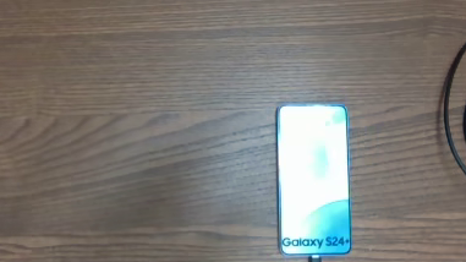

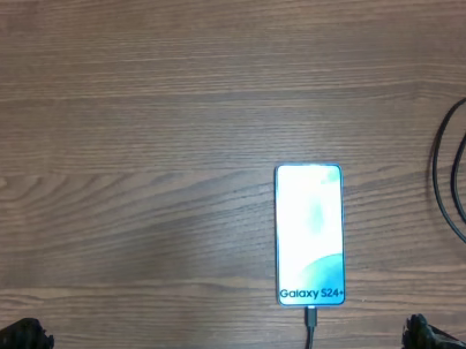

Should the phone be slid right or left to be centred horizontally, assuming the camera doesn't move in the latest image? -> Left.
